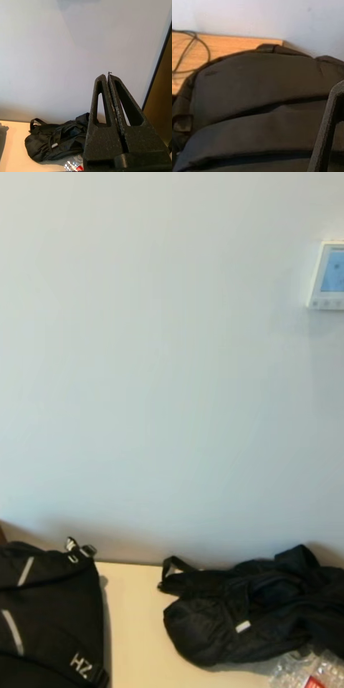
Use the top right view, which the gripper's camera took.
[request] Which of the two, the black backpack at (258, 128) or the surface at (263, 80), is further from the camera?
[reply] the surface at (263, 80)
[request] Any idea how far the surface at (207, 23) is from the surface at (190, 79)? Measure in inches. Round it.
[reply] about 10 in
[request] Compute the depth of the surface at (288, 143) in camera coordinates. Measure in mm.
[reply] about 443 mm
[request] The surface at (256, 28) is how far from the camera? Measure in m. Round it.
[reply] about 0.79 m
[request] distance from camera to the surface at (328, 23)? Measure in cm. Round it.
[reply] about 74 cm
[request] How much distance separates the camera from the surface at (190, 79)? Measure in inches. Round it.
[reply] about 24 in
